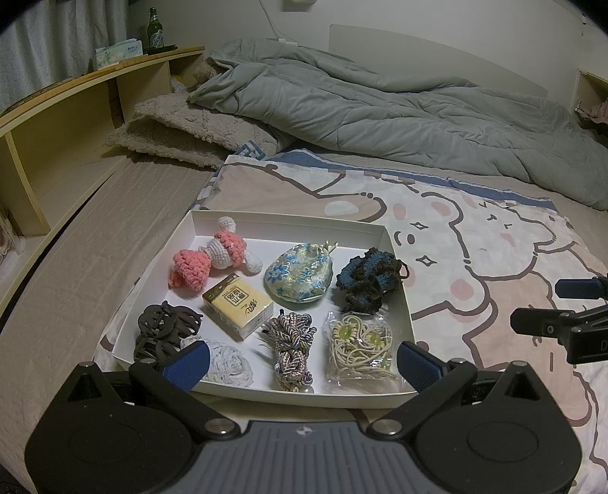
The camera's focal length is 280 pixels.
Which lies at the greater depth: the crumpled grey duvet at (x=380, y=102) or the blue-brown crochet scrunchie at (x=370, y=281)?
The crumpled grey duvet.
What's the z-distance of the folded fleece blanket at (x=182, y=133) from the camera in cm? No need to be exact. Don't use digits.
Sixty-two centimetres.
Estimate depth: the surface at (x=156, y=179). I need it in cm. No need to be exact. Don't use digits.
Fifty-nine centimetres.
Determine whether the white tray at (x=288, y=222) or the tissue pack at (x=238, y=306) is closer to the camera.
The tissue pack.
